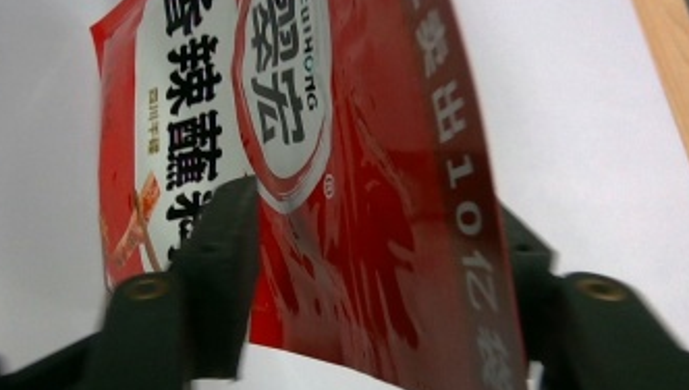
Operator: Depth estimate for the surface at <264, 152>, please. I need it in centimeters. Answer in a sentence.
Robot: The distance from the camera to the surface at <264, 152> is 13.7 centimeters.
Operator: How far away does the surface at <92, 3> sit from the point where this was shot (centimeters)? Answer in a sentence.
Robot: The distance between the lens and the surface at <92, 3> is 23.2 centimeters.
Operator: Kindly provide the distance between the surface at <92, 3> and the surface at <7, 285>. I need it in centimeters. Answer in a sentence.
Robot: In the real scene, the surface at <92, 3> and the surface at <7, 285> are separated by 15.3 centimeters, point to point.
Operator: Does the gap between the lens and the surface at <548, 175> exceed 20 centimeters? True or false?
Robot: true
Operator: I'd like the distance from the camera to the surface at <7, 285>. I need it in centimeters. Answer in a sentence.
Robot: The camera is separated from the surface at <7, 285> by 20.1 centimeters.
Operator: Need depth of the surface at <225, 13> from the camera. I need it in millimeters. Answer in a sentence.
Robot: The surface at <225, 13> has a depth from the camera of 147 millimeters.
